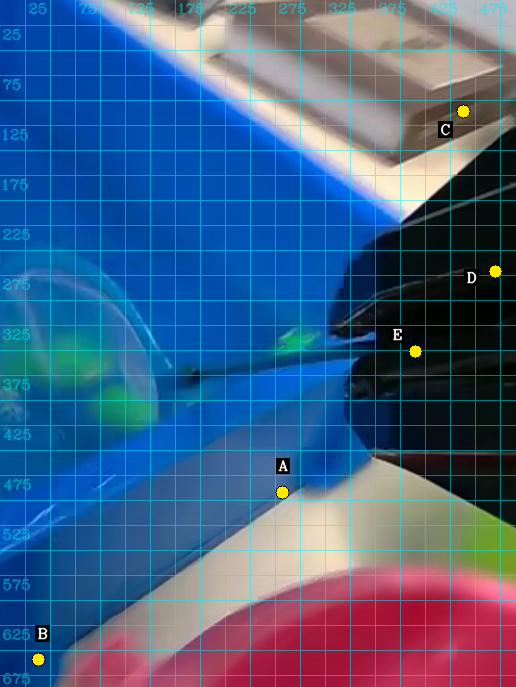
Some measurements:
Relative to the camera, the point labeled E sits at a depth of 7 centimeters.
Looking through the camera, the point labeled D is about 6 centimeters away.
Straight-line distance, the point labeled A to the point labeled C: 37 centimeters.
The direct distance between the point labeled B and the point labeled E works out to 14 centimeters.
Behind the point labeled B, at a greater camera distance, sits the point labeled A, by 6 centimeters.
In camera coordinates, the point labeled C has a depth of 50 centimeters.
